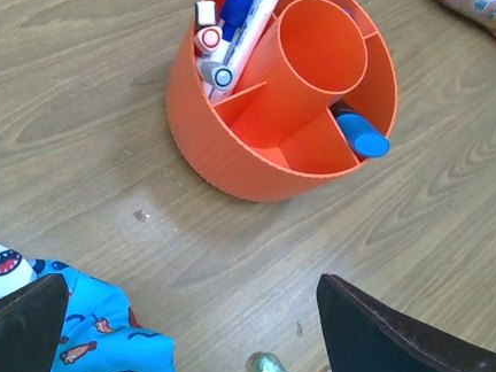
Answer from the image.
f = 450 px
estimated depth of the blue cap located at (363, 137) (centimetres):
27.8
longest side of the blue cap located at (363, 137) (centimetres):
4.1
